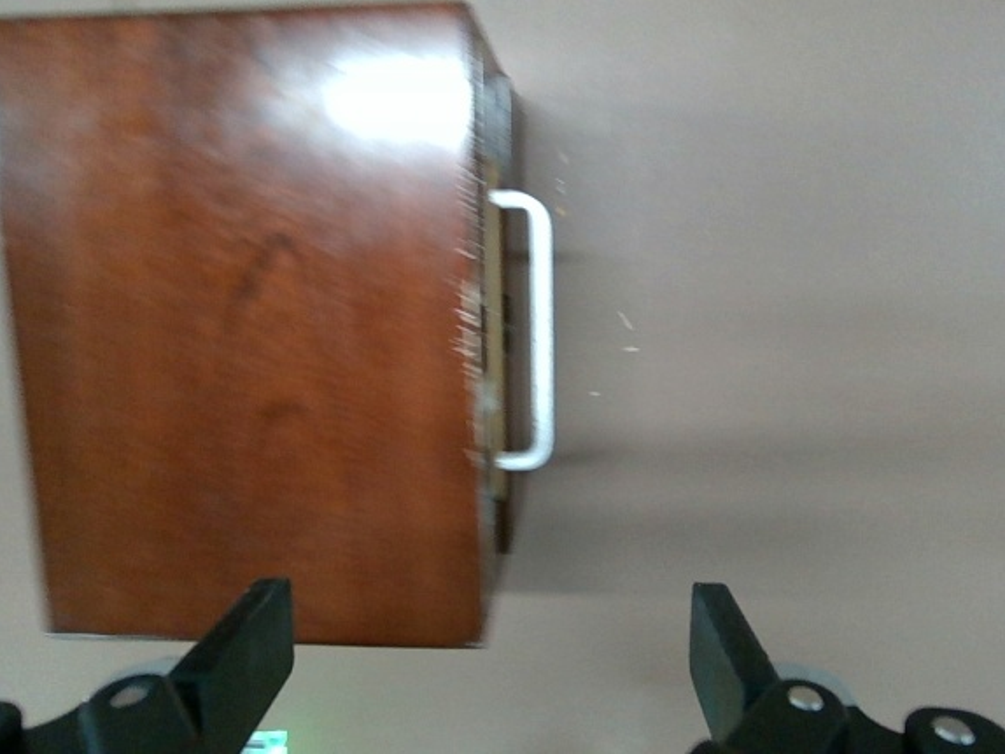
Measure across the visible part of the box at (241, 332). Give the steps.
Actual size ≈ 30.2 cm
Edges: (14, 341), (553, 320)
Size in the image = √((553 - 14)² + (341 - 320)²) = 539 px
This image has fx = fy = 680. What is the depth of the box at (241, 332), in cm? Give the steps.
Distance = focal length · actual size / size in the image = 680 · 30.2 / 539 = 38.1 cm
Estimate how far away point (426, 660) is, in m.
0.61
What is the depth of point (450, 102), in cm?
33.5
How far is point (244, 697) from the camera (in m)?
0.13
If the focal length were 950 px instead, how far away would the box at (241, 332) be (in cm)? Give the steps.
Distance = focal length · actual size / size in the image = 950 · 30.2 / 539 = 53.2 cm
